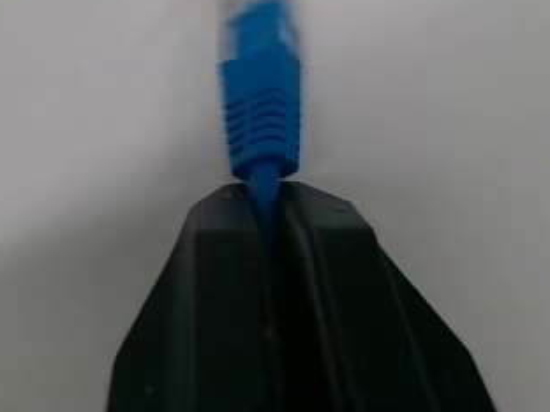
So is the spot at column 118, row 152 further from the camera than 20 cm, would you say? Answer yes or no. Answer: no
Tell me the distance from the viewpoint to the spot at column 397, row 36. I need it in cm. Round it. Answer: 13
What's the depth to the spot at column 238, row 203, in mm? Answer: 85
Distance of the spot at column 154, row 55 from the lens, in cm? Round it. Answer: 12
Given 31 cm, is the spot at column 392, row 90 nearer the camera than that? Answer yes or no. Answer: yes
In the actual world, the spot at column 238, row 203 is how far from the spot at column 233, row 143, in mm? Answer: 15
